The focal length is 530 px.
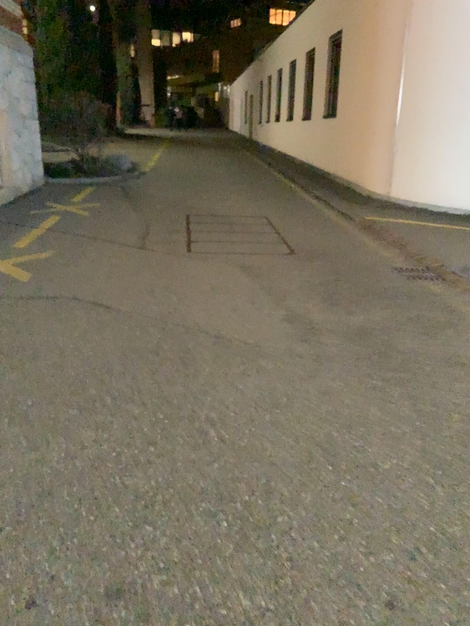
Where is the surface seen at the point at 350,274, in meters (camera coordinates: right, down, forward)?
(1.10, -0.31, 5.00)

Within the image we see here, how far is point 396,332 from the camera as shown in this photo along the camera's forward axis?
3.67 metres

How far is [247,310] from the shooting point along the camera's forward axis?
3955mm

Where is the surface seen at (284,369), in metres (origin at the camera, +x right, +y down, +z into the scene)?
(0.29, 0.37, 3.08)

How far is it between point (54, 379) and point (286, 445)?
1312 mm

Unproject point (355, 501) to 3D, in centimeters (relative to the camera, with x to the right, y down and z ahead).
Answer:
(47, 77, 206)

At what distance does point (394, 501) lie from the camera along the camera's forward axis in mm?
2070

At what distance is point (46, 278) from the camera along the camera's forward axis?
4371 mm

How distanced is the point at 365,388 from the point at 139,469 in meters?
1.35

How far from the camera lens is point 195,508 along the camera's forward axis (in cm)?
198

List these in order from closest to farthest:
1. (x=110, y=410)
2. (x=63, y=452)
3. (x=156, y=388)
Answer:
(x=63, y=452) → (x=110, y=410) → (x=156, y=388)

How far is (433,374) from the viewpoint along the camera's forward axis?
3094mm

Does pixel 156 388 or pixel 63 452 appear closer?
pixel 63 452

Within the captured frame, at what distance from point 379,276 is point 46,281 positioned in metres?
2.99

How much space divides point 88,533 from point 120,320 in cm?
195

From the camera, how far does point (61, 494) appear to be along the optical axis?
2.02 m

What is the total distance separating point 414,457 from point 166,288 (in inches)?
99.8

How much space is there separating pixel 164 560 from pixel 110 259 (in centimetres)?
359

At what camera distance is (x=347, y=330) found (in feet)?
12.1

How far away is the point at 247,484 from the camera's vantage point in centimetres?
212

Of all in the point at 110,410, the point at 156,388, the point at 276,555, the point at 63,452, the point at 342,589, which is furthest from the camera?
the point at 156,388

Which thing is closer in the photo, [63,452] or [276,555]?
[276,555]

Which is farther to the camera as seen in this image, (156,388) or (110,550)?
(156,388)
